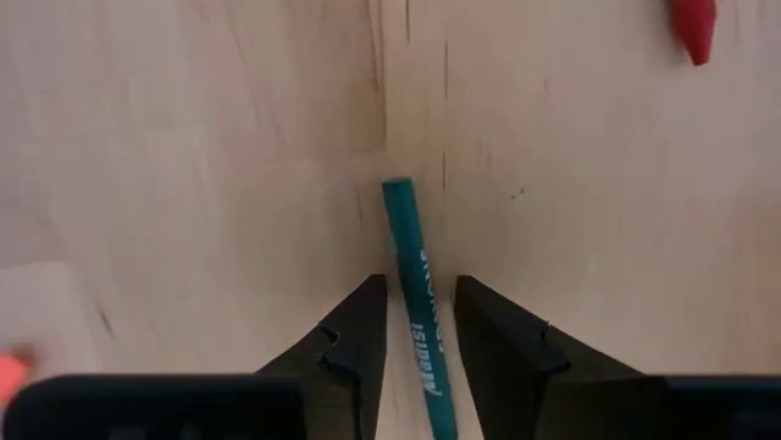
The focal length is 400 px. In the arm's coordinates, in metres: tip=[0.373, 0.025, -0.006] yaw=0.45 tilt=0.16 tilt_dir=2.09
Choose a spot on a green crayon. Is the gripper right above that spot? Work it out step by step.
Green crayon: at (419, 304)
Where the gripper would land: (427, 290)
Gap right in the image ≈ -0.002 m
Gap up in the image ≈ -0.002 m
Image right, in the arm's axes = (cos(yaw), sin(yaw)) = (cos(0.45), sin(0.45)) = (0.900, 0.435)
Image up, in the arm's axes = (-sin(yaw), cos(yaw)) = (-0.435, 0.900)
Move = gap right · image right + gap up · image up = -0.002 · (0.900, 0.435) + (-0.002) · (-0.435, 0.900) = (-0.001, -0.003) m
Target = tip + move = (0.373, 0.025) + (-0.001, -0.003) = (0.372, 0.022) m
Distance to move = √((-0.001)² + (-0.003)²) = 0.003 m
Lined up (within 0.02 m)? 0.003 < 0.02, so yes
